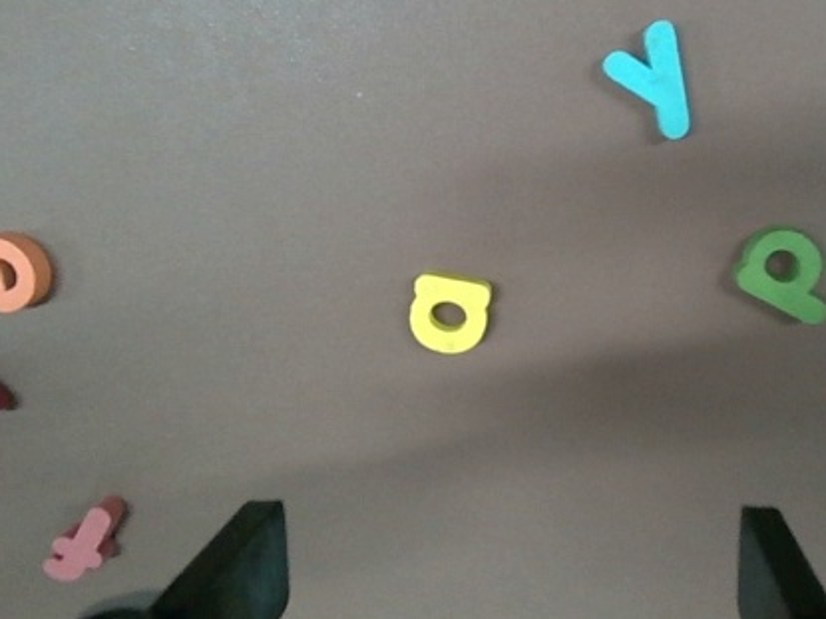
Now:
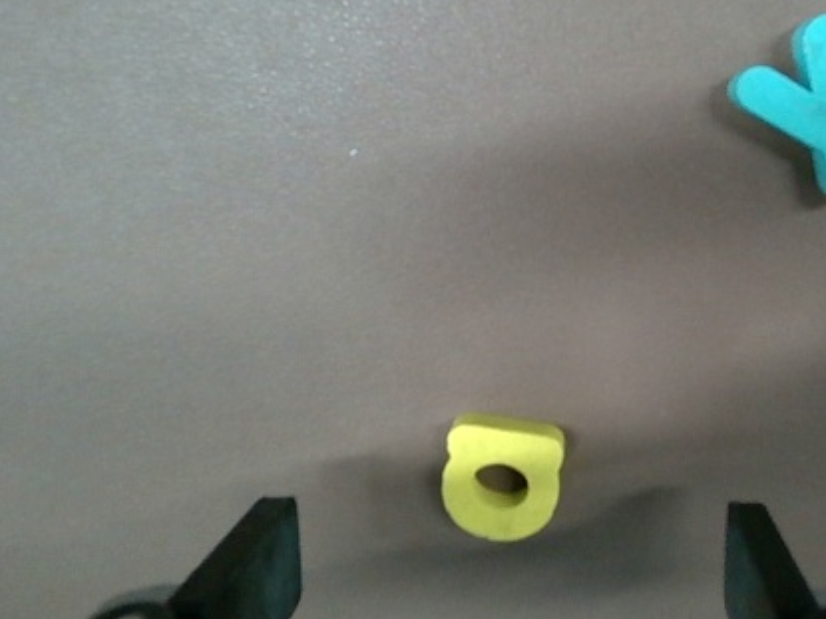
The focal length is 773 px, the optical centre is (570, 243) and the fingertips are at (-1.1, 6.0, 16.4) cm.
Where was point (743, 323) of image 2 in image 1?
[609, 216]
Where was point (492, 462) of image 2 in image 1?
[443, 301]
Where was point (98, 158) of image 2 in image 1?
[189, 90]
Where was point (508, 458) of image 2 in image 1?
[454, 298]
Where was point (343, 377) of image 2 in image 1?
[348, 243]
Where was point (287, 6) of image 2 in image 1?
out of view
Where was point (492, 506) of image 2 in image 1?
[442, 330]
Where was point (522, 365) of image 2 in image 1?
[465, 238]
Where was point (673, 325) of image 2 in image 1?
[565, 216]
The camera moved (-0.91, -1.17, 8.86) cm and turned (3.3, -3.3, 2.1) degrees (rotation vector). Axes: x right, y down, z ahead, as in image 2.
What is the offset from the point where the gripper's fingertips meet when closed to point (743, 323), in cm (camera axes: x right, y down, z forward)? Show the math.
Same point in image 1: (609, 216)
Lens distortion: small
With the camera's turn undone = (609, 216) rotated by (-3.3, 3.3, -2.1) degrees = (654, 258)
Parallax in x = 654 − 743 = -89 px
Pixels from centre = 654 − 570 = 84 px
Depth = (focal length × move right − pixels from centre × move ahead) / parallax = (773 × (-0.91) − 84 × 8.86) / (-89) = (-703.43 − 744.24) / (-89) = -1447.67 / (-89) = 16.3 cm
Right of the camera = (x − centre x) × depth / focal length = (743 − 570) × 16.3 / 773 = 3.6 cm
Down from the camera = (y − centre y) × depth / focal length = (323 − 243) × 16.3 / 773 = 1.7 cm
From the fingertips = (right, down, depth) − fingertips = (3.6, 1.7, 16.3) − (-1.1, 6.0, 16.4) = (4.7, -4.3, -0.1) cm
Between the fingers? no
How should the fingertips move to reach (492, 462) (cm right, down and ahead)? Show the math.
Same point in image 1: (443, 301)
Lens distortion: small
With the camera's turn undone = (443, 301) rotated by (-3.3, 3.3, -2.1) degrees = (491, 349)
Parallax in y = 349 − 462 = -113 px
Pixels from centre = 349 − 243 = 106 px
Depth = (focal length × move down − pixels from centre × move ahead) / parallax = (773 × (-1.17) − 106 × 8.86) / (-113) = (-904.41 − 939.16) / (-113) = -1843.57 / (-113) = 16.3 cm
Right of the camera = (x − centre x) × depth / focal length = (492 − 570) × 16.3 / 773 = -1.6 cm
Down from the camera = (y − centre y) × depth / focal length = (462 − 243) × 16.3 / 773 = 4.6 cm
From the fingertips = (right, down, depth) − fingertips = (-1.6, 4.6, 16.3) − (-1.1, 6.0, 16.4) = (-0.5, -1.4, -0.1) cm
Between the fingers? maybe
